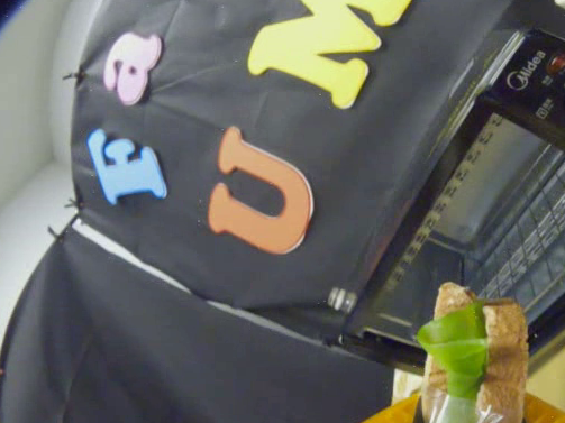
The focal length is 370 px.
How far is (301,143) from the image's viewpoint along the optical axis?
798mm

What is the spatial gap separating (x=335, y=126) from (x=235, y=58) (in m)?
0.31

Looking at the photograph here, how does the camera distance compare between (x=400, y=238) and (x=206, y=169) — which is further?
(x=206, y=169)

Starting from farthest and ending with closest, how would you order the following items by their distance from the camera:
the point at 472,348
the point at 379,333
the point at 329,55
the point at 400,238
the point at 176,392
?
the point at 176,392
the point at 329,55
the point at 379,333
the point at 400,238
the point at 472,348

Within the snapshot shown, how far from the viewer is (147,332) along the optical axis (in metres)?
1.07

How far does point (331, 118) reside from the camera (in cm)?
73.3

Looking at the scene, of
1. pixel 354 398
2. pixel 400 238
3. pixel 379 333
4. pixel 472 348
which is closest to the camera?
pixel 472 348

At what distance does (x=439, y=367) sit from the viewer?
0.10 m

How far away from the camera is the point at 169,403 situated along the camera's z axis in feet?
3.66

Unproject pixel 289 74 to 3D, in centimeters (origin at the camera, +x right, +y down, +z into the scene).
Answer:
(-1.3, -32.1, 72.6)

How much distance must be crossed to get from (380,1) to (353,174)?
1.370 ft

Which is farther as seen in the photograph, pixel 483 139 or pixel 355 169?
pixel 355 169

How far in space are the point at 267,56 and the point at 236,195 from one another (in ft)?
1.32

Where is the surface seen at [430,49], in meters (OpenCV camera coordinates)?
(0.230, -0.343, 0.565)

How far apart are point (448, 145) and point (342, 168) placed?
587 mm

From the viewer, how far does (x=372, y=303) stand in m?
0.32

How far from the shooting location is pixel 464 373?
8.6cm

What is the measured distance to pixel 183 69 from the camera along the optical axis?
84.1cm

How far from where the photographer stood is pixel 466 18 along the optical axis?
49.9 cm

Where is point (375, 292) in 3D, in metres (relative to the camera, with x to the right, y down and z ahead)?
(0.082, 0.083, 0.311)

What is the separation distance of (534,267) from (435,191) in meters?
0.18

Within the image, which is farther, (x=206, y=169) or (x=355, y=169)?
(x=206, y=169)

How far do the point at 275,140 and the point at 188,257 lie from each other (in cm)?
58.4
